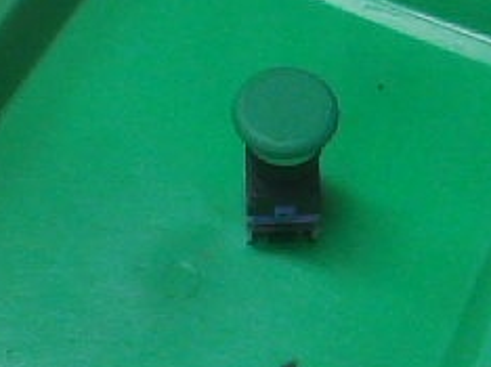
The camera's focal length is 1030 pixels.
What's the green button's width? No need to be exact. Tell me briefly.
Somewhere near 4 cm.
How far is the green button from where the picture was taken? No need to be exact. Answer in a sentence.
I'd estimate 37 cm.
